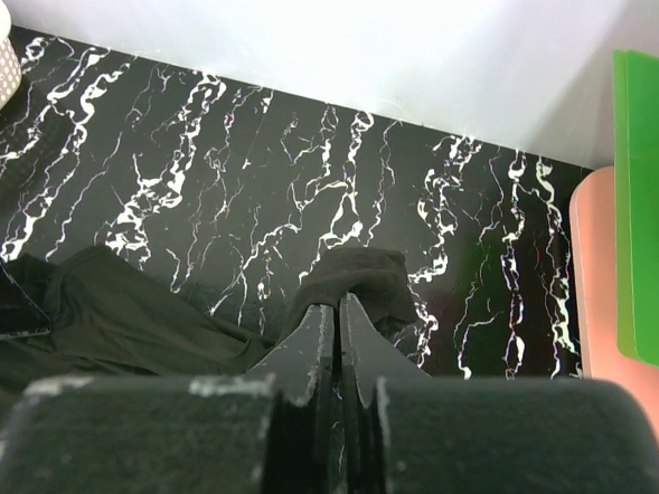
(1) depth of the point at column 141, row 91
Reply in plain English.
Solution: In camera coordinates, the point at column 141, row 91 has a depth of 57.9 cm.
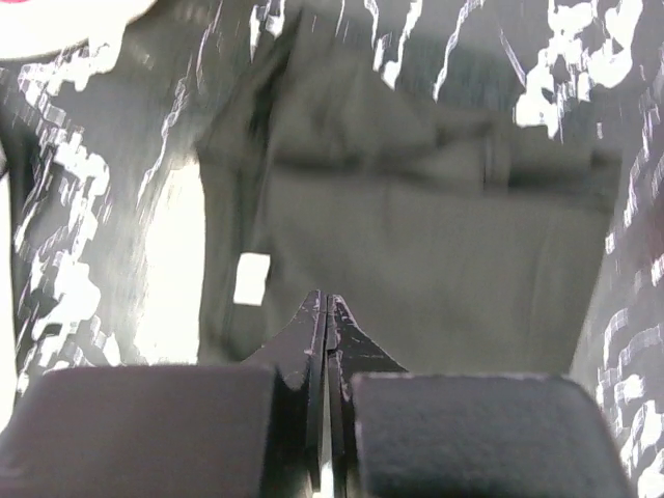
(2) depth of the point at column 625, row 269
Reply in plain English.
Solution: In camera coordinates, the point at column 625, row 269 has a depth of 27.9 cm.
